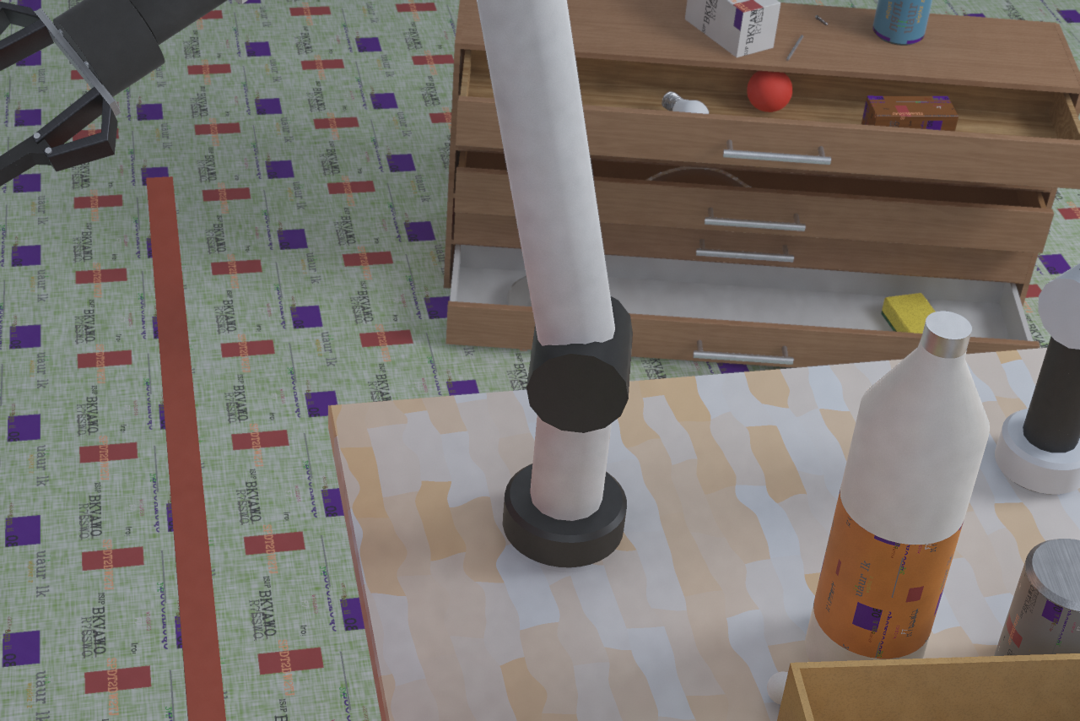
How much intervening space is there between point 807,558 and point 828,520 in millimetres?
51

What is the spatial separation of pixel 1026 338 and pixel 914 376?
161.8 centimetres

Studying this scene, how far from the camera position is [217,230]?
292.8 cm

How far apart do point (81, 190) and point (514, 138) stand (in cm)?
192.8

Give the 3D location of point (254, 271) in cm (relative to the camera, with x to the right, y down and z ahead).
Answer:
(-44.7, -13.9, 284.9)

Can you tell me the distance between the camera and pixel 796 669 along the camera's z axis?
1258mm

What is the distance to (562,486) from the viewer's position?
4.580ft

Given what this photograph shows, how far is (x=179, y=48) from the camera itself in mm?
3374

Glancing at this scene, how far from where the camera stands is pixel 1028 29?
2736 millimetres

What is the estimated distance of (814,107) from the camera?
267.3 cm

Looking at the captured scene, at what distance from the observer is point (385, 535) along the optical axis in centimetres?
144.0

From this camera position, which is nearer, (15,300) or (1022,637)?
(1022,637)

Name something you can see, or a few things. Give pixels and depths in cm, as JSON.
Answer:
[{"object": "bottle", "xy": [901, 503], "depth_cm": 122.8}]

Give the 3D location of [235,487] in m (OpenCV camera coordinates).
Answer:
(-0.411, 0.172, 2.463)

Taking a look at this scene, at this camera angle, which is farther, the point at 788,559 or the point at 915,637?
the point at 788,559

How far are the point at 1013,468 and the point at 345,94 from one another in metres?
1.99

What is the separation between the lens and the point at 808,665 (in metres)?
1.26
